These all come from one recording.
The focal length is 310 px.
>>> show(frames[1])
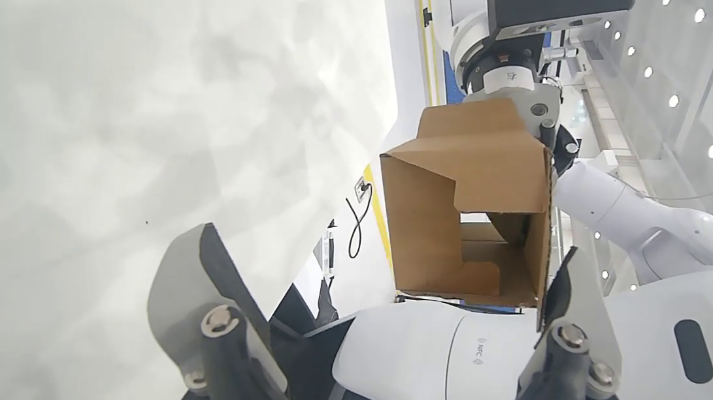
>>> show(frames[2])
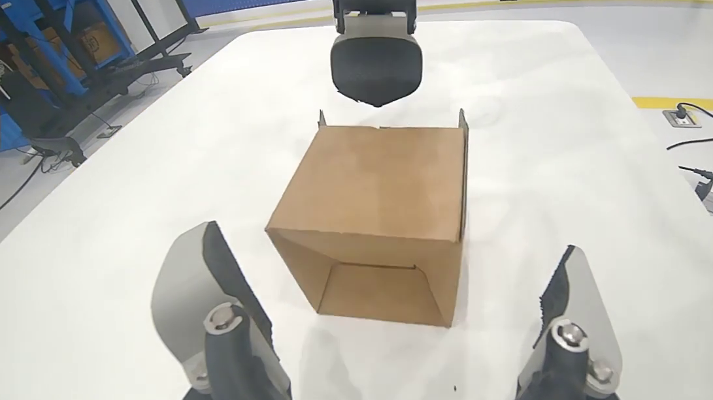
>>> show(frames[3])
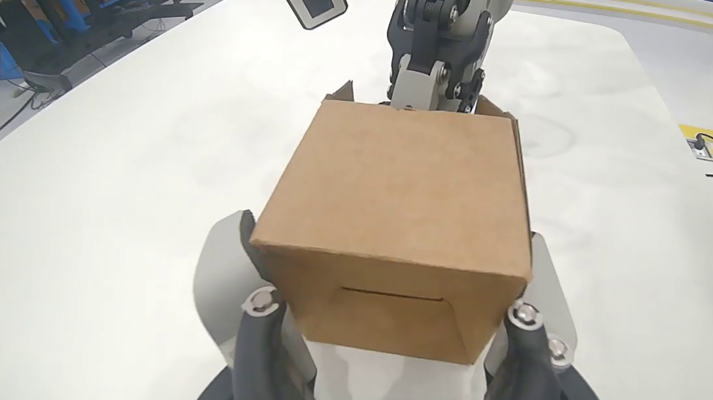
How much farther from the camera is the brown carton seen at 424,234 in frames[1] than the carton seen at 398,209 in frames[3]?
6.6 cm
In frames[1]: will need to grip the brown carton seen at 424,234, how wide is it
7.8 cm
